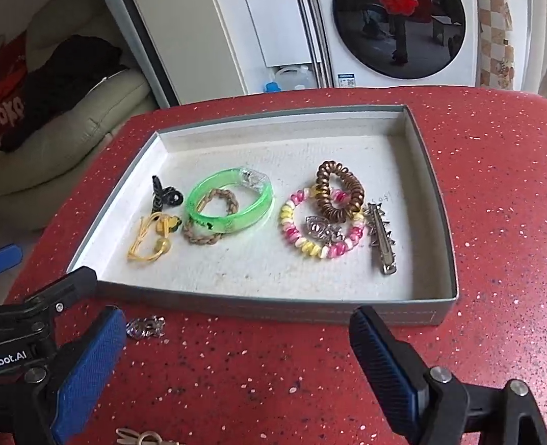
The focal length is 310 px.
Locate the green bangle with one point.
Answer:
[229,206]

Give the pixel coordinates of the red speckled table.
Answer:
[524,286]

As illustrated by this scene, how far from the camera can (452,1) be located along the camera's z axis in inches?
29.82

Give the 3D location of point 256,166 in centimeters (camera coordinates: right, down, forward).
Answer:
(-1.6, -5.7, 31.3)

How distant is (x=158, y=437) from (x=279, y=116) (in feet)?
1.004

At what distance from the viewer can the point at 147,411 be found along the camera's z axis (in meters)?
0.172

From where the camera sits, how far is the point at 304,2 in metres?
0.768

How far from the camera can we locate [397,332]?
18.0 cm

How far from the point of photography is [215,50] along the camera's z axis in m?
0.859

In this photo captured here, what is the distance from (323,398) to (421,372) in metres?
0.110

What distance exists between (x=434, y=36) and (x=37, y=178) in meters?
1.537

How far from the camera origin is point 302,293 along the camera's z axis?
210 mm

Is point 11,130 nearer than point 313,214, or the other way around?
point 313,214

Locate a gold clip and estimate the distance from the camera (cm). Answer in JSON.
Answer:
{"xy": [141, 443], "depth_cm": 15.2}

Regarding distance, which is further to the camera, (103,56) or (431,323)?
(103,56)

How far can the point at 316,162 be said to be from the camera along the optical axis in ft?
0.978

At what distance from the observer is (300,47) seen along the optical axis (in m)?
1.095

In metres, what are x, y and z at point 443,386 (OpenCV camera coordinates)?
(0.046, 0.042, 0.066)

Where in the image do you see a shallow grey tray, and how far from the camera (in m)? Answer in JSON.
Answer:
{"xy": [445, 235], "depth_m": 0.182}

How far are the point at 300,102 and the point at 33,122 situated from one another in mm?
1118

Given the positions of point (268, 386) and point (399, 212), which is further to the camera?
point (399, 212)
